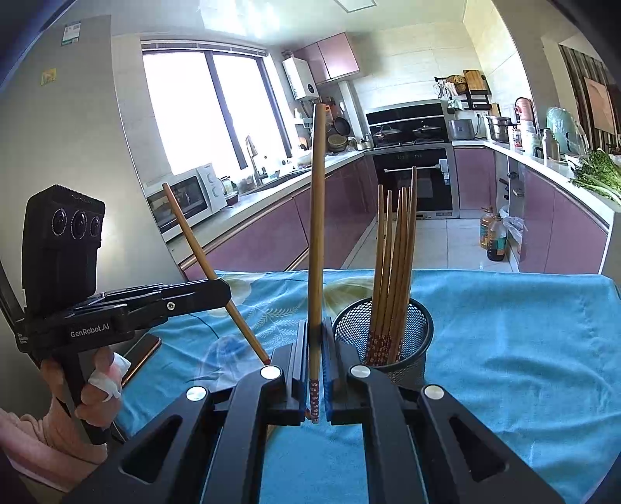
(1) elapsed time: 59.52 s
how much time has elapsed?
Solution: 59.52 seconds have elapsed.
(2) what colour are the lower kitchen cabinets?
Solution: purple
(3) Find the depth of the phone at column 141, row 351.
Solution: 0.40 metres
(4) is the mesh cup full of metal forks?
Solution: no, it holds wooden chopsticks
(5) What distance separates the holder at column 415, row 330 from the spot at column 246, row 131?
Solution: 2.17 metres
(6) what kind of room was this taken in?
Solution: it was taken in a kitchen.
